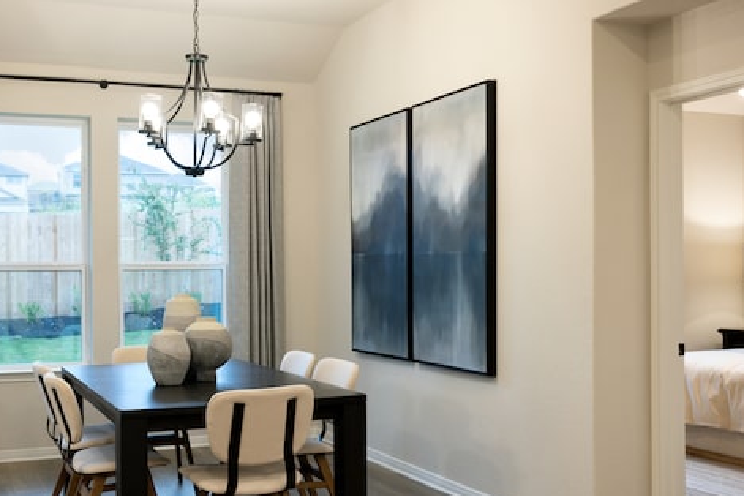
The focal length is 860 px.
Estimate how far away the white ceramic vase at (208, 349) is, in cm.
396.1
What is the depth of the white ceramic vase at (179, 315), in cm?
421.5
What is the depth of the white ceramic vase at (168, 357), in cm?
387.9
